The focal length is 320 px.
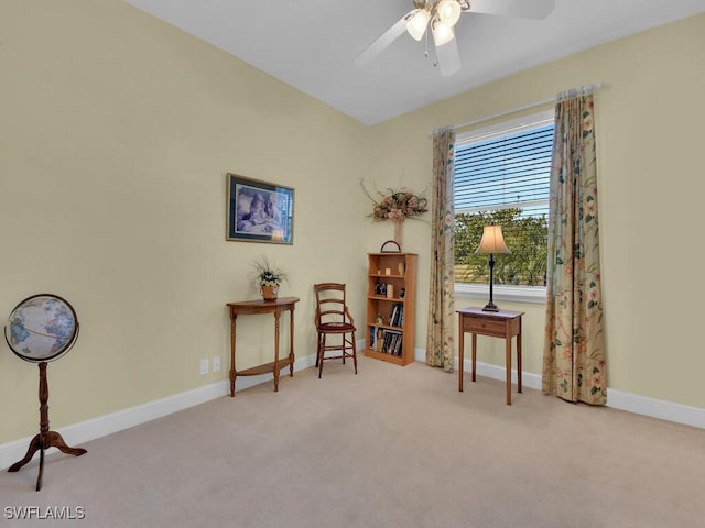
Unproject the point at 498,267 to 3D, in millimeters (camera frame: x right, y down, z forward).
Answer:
(1531, 40, 3326)

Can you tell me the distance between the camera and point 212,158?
2.73 meters

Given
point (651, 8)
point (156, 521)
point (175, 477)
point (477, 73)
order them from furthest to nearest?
point (477, 73) > point (651, 8) > point (175, 477) > point (156, 521)

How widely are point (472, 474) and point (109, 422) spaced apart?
92.5 inches

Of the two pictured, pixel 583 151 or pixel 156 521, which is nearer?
pixel 156 521

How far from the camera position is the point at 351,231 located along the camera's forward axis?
164 inches

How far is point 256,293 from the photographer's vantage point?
308 centimetres

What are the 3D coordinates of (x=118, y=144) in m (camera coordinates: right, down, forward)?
(-1.64, -0.84, 2.22)

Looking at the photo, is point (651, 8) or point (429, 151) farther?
point (429, 151)

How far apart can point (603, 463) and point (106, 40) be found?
417cm

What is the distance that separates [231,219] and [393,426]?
2.17 m

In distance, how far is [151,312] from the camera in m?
2.38

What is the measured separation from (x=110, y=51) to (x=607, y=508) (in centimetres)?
398

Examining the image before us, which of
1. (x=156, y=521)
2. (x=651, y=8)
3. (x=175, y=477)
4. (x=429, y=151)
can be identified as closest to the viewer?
(x=156, y=521)

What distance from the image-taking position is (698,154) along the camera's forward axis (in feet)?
7.56

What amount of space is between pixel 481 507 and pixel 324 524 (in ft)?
2.48

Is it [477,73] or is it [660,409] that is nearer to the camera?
[660,409]

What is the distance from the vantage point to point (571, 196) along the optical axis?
2742mm

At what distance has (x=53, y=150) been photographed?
1.97 m

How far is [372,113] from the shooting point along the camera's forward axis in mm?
4047

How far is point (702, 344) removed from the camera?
2275mm

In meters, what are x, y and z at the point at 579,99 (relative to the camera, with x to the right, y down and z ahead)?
(1.96, -1.42, 2.74)

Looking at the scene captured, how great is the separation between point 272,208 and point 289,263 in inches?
23.6
